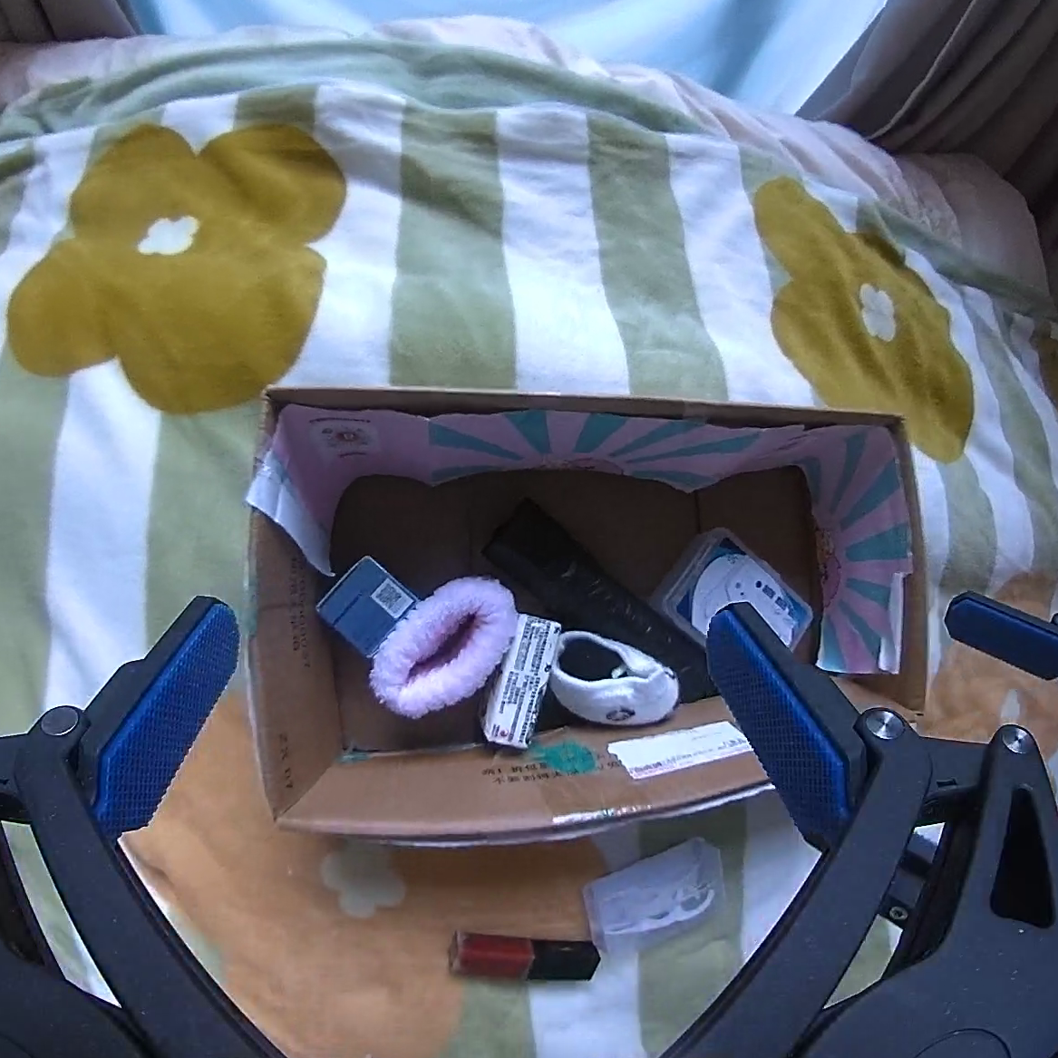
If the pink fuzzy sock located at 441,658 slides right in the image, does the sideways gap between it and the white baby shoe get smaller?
Yes
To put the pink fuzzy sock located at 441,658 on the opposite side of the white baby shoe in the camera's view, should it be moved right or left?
Right
